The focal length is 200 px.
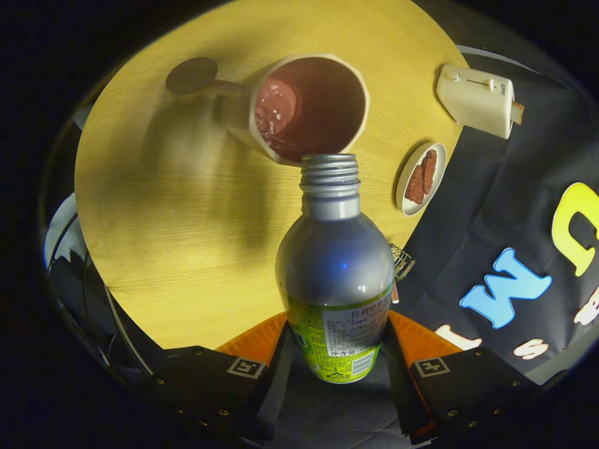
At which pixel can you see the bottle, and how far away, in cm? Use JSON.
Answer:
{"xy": [335, 262], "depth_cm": 8.0}

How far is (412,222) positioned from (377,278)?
52.7cm

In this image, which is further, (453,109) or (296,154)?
(453,109)

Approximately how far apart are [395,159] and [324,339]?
356 mm

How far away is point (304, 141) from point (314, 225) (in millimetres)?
99

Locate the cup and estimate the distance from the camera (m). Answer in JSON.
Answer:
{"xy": [306, 106], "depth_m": 0.162}

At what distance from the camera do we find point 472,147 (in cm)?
48.8

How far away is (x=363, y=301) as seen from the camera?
0.264 feet

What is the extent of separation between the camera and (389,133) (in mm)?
290

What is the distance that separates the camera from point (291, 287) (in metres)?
0.089

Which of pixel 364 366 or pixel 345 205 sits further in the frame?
pixel 364 366

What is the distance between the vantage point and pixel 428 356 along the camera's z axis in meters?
0.064

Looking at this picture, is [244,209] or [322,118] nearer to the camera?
[322,118]

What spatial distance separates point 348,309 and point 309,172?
0.232 feet

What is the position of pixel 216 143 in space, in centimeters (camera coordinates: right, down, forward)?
(-9.0, -9.4, 18.5)

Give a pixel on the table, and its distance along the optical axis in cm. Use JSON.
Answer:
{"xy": [175, 237], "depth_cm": 21.0}

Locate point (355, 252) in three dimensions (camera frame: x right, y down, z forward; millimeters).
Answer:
(23, 13, 81)

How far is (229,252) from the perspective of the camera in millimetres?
259

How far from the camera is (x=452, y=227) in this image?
1.931 feet

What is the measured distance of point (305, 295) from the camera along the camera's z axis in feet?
0.275

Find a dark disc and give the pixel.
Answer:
(191, 75)
